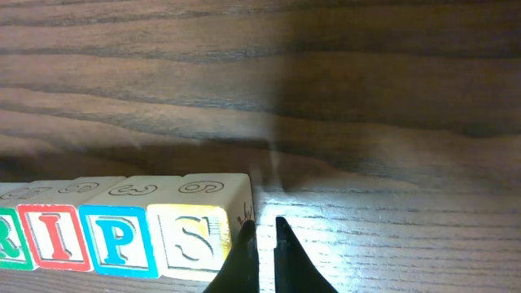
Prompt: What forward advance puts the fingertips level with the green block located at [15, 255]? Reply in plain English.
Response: I'd say 1.0 cm.

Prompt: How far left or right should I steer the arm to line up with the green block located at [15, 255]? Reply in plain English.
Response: Best guess: 10.4 cm left.

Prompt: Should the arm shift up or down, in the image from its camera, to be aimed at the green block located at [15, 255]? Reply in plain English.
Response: I'd say down.

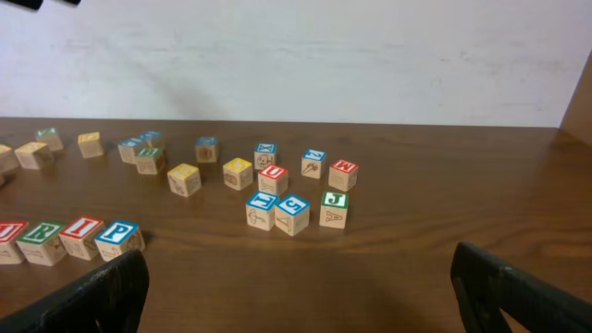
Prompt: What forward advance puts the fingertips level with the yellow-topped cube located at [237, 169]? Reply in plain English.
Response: I'd say 29.3 cm.

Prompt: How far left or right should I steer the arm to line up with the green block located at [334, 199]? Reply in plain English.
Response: Best guess: 4.7 cm right.

